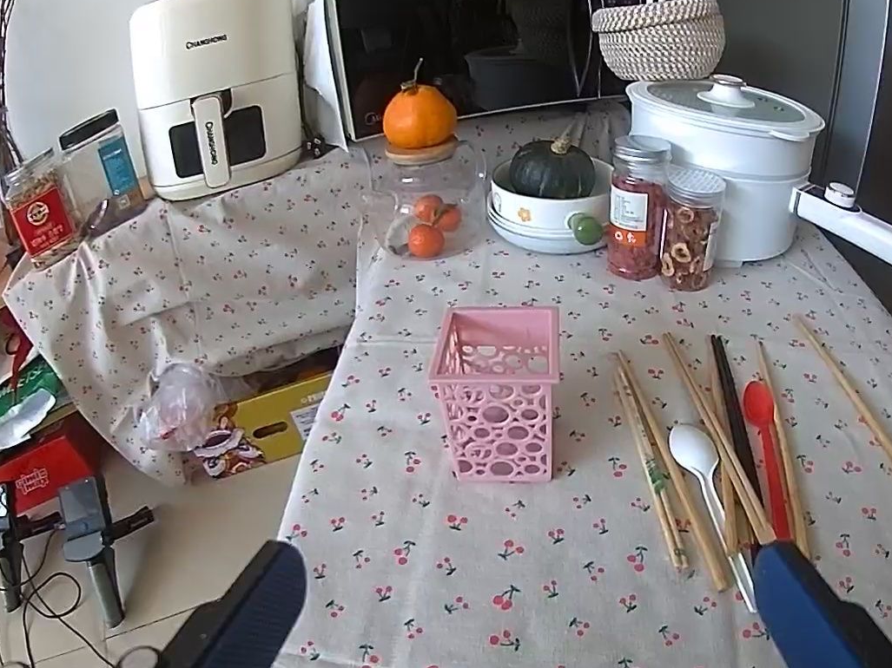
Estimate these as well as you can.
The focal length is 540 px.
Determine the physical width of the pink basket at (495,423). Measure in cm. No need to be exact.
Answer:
7
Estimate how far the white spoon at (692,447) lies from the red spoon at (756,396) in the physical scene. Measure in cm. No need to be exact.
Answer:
9
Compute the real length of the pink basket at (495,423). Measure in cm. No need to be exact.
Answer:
12
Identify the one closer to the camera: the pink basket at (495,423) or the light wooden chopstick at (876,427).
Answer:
pink basket
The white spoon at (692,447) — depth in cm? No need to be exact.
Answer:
37
